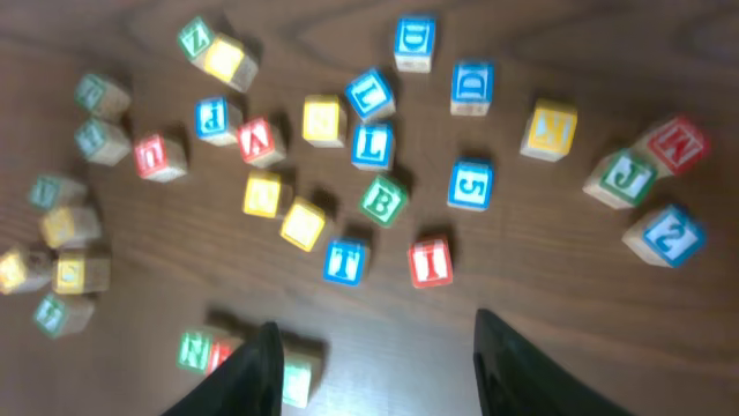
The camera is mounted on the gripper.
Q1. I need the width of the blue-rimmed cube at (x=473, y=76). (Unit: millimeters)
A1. 31 millimeters

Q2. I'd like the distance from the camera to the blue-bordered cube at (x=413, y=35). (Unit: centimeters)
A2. Approximately 30.2 centimeters.

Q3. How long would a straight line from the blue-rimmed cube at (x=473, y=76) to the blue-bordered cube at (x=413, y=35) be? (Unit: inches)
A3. Just about 2.4 inches.

